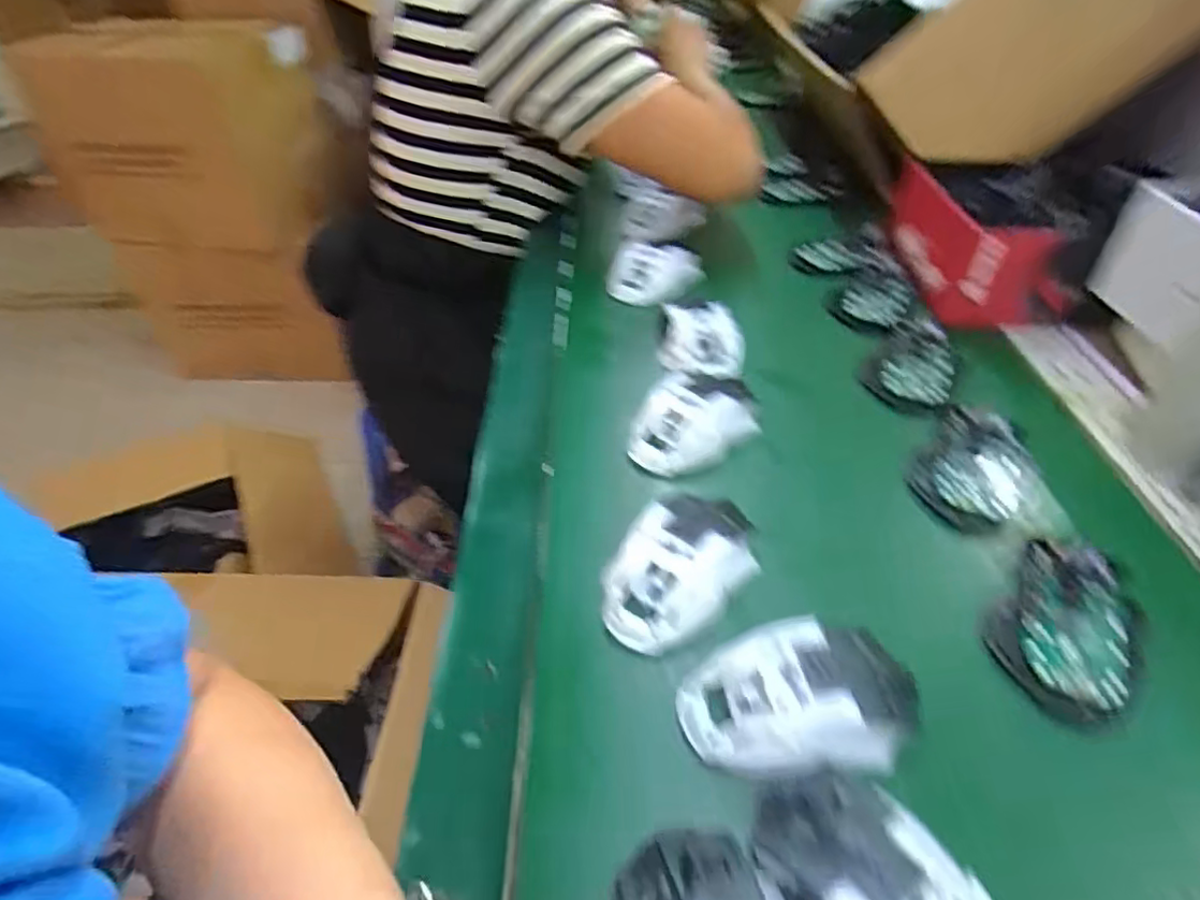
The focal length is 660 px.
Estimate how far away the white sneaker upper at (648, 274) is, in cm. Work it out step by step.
Opposite edges: (607, 274), (703, 276)
Real size ≈ 9.6 cm
Size in the image = sqrt((703 - 607)^2 + (276 - 274)^2) = 96 px
Distance = focal length * real size / size in the image = 660 * 9.6 / 96 = 66.0 cm
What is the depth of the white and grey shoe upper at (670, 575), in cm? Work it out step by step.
Opposite edges: (734, 504), (612, 637)
Real size ≈ 10.7 cm
Size in the image = sqrt((734 - 612)^2 + (637 - 504)^2) = 180 px
Distance = focal length * real size / size in the image = 660 * 10.7 / 180 = 39.2 cm
